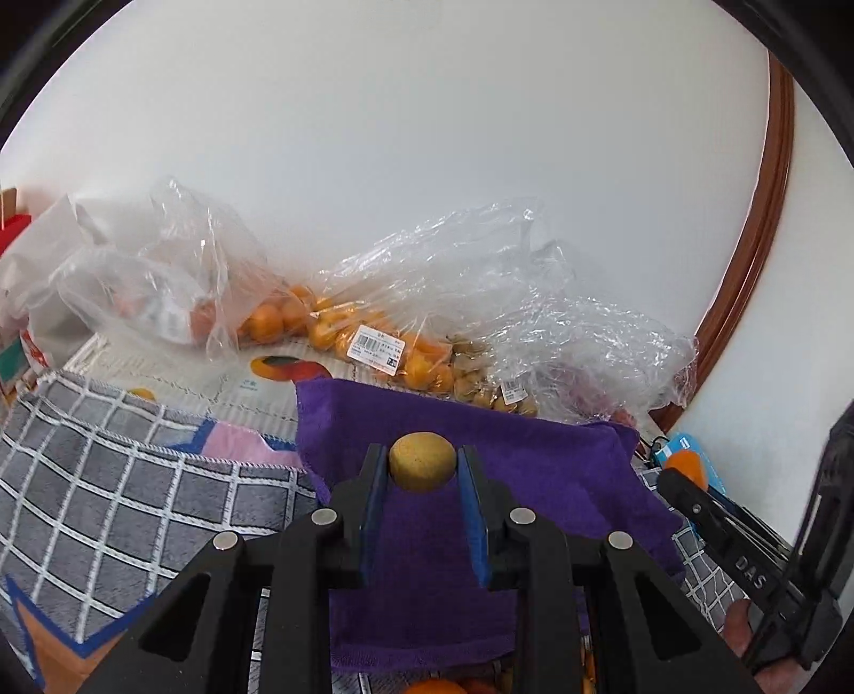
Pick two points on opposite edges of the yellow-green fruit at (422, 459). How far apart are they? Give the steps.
True size ≈ 2.2 cm
Opposite edges: (422, 432), (422, 491)
Apparent size = 491 − 432 = 59 px
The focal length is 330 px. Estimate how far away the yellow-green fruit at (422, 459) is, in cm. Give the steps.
Depth = focal length × true size ÷ apparent size = 330 × 2.2 ÷ 59 = 12.3 cm
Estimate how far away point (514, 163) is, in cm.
33.1
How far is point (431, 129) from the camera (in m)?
0.300
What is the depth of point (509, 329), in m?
0.363
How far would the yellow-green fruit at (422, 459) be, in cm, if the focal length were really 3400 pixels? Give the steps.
Depth = focal length × true size ÷ apparent size = 3400 × 2.2 ÷ 59 = 126.8 cm
